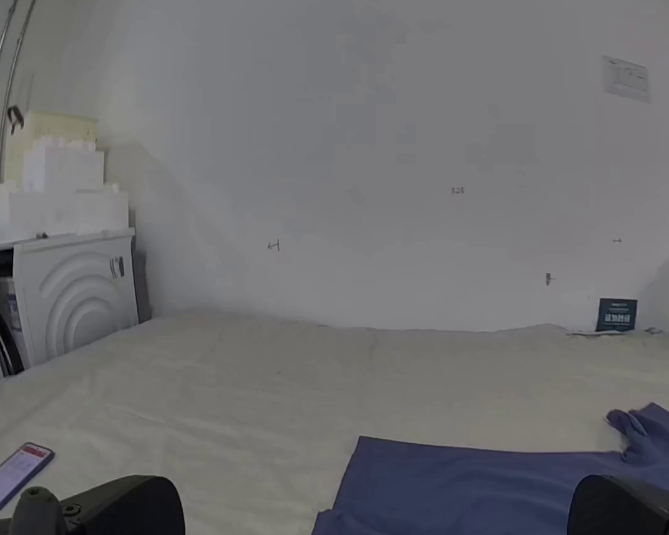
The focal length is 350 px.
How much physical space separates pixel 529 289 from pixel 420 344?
46.8 cm

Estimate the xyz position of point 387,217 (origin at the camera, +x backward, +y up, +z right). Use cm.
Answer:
(-116.8, 16.9, 17.6)

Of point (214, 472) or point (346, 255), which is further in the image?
point (346, 255)

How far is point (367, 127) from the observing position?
3.772 feet

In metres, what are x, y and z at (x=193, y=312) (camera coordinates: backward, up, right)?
(-1.293, -0.162, -0.546)

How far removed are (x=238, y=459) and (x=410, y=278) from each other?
2.813 ft

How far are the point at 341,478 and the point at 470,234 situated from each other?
0.914m

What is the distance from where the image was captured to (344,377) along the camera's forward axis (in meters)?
0.733

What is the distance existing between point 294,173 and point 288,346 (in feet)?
2.020

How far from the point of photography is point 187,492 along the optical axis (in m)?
0.377

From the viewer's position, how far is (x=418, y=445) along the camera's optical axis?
46.9 cm

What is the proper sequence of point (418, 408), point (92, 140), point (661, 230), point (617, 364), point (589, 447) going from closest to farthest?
point (589, 447)
point (418, 408)
point (617, 364)
point (661, 230)
point (92, 140)

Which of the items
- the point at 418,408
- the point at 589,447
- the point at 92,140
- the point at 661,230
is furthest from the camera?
the point at 92,140

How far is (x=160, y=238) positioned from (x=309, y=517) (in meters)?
1.334

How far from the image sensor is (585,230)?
39.77 inches

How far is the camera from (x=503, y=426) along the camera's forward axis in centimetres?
50.3

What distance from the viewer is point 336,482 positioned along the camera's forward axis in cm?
40.6

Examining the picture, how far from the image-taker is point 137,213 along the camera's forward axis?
1.412 m

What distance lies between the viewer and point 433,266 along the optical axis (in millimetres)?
1150

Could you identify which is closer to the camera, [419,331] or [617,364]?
[617,364]

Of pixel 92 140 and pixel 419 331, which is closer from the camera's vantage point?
pixel 419 331

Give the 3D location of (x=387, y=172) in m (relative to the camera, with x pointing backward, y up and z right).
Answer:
(-1.153, 0.320, 0.171)

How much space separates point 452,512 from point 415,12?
1.419 metres
